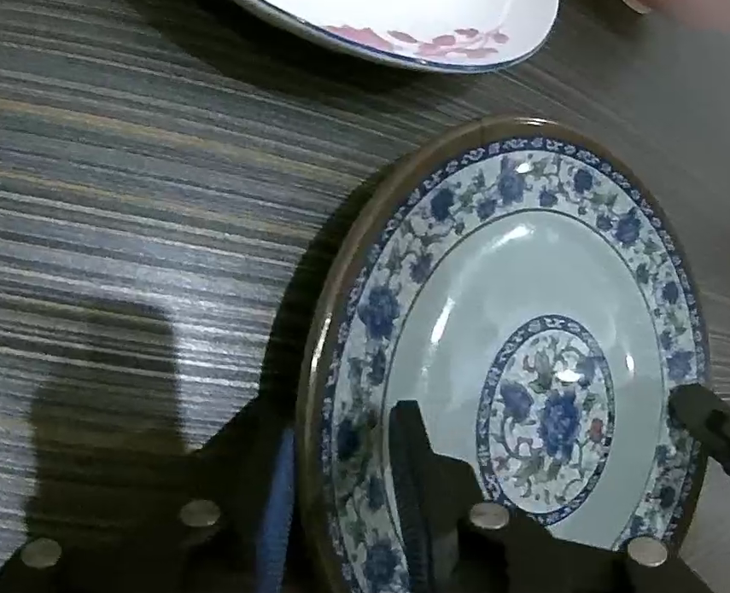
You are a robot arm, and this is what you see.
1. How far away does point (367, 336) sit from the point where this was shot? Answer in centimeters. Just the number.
12.3
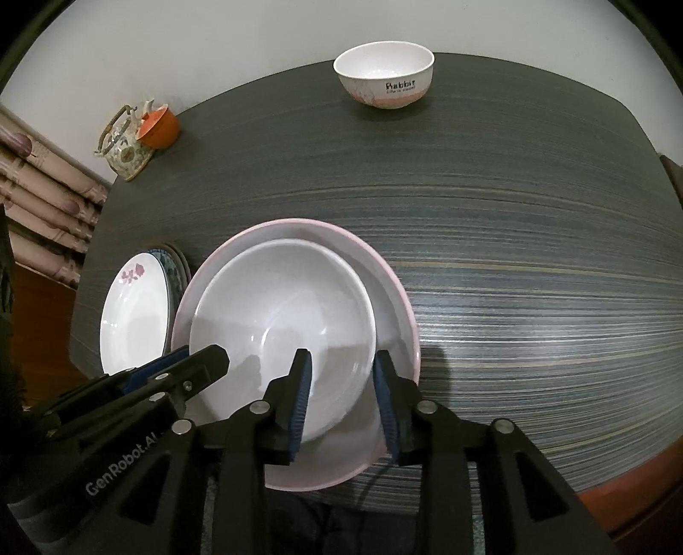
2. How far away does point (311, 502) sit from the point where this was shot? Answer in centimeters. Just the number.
17.1
